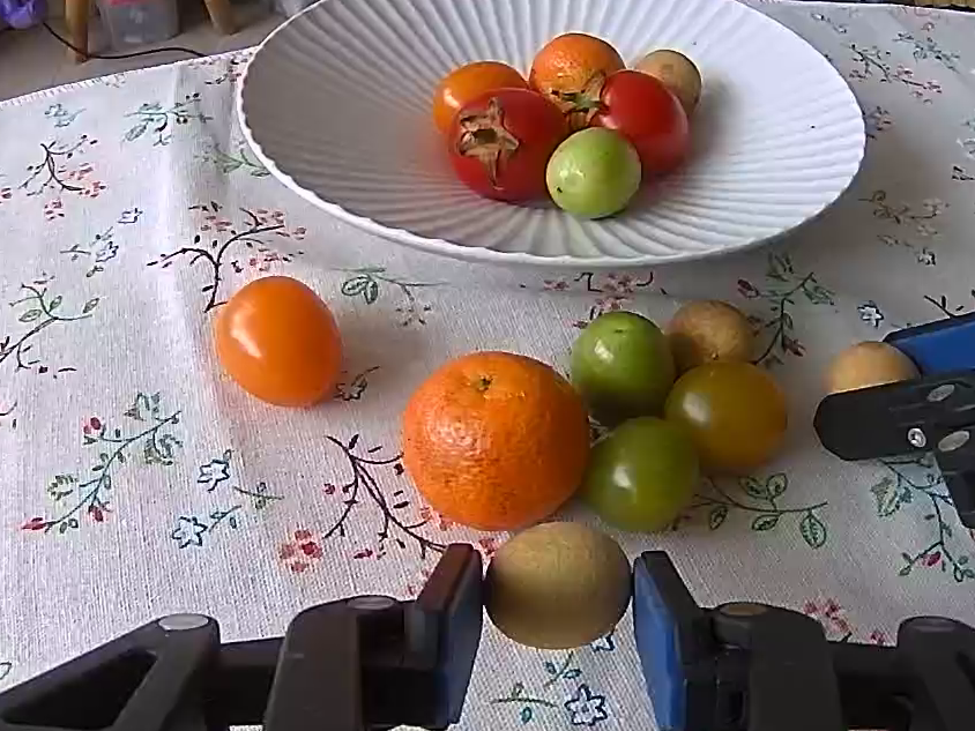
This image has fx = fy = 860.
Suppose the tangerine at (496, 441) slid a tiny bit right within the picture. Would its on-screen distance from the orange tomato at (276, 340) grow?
yes
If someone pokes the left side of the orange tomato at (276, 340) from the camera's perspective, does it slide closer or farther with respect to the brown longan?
closer
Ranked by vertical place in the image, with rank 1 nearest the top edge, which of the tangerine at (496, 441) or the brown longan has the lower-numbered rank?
the tangerine
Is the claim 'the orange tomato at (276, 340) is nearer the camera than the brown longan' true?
no
